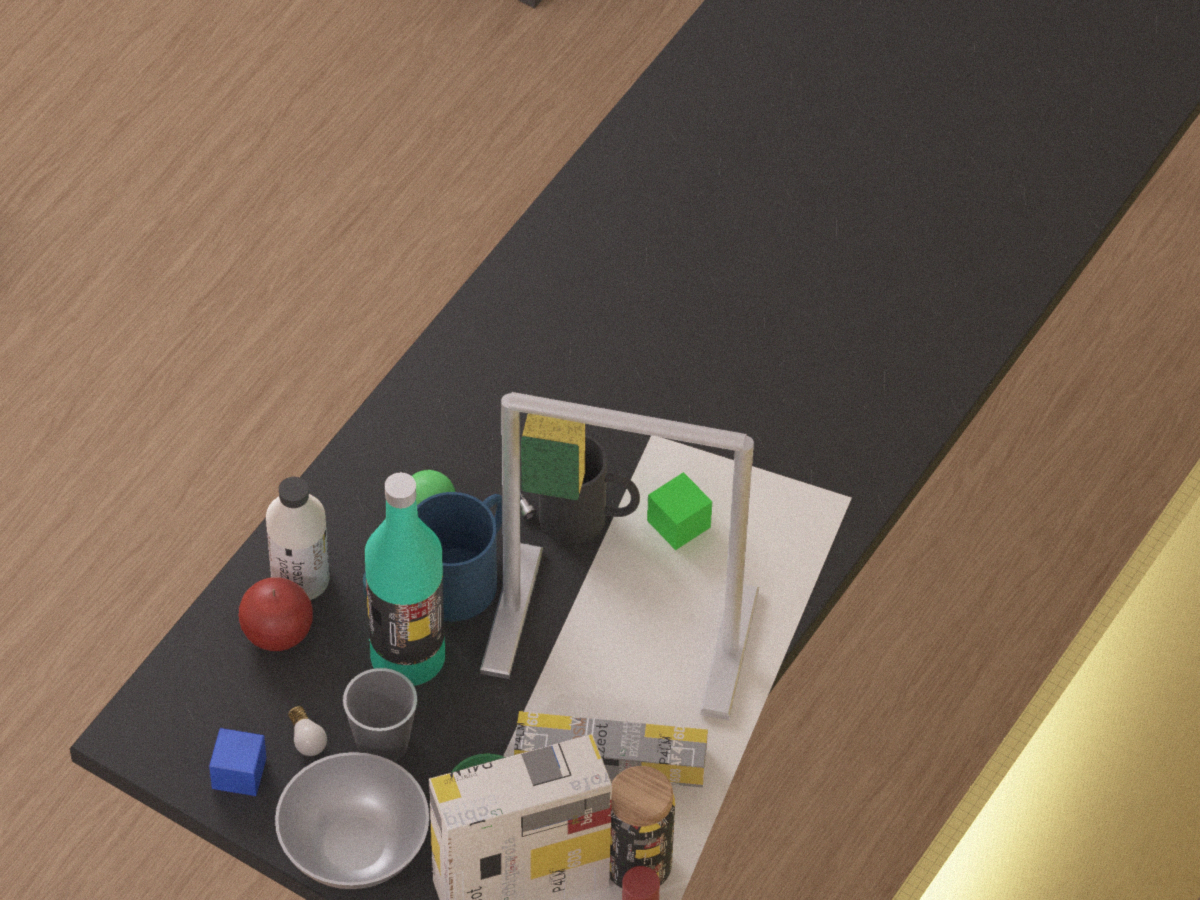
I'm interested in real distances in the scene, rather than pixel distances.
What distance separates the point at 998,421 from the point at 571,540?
1200 millimetres

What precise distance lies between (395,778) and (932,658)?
4.017 ft

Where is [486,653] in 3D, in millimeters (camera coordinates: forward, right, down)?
(4317, -115, 207)

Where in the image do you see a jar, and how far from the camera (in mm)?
[641, 823], 4062 mm

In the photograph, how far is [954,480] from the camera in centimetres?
541.2

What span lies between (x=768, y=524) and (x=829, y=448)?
11.9 centimetres

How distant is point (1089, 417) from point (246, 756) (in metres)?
1.64

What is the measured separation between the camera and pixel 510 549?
4.25m

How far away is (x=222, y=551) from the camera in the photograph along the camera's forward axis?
17.501 ft

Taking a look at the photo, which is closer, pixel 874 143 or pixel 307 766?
pixel 307 766

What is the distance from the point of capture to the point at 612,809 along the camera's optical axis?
4.07m

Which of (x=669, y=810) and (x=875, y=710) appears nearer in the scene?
(x=669, y=810)

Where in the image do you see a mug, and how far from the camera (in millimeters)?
[465, 549], 4400 millimeters

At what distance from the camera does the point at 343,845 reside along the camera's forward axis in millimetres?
4194

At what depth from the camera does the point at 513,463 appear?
4.13 m

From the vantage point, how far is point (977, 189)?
4.69m

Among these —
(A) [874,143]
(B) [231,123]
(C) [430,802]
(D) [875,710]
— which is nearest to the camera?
(C) [430,802]

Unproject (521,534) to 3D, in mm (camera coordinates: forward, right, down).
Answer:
(4417, -82, 88)

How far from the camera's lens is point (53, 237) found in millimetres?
5621
